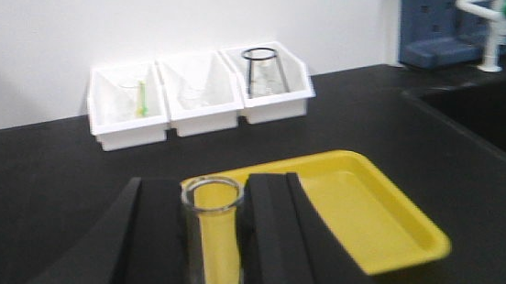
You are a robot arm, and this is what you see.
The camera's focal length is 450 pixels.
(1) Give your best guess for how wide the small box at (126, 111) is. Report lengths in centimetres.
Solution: 14.9 cm
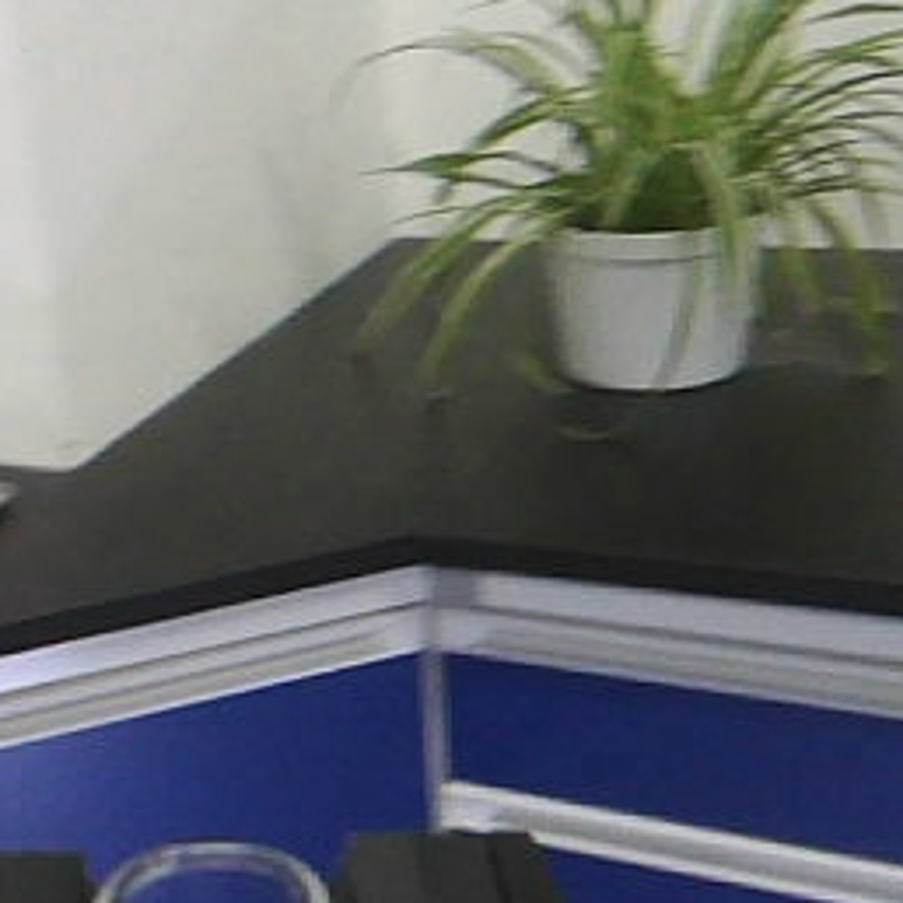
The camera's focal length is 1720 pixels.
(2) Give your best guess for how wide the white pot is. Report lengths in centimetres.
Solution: 14.0 cm
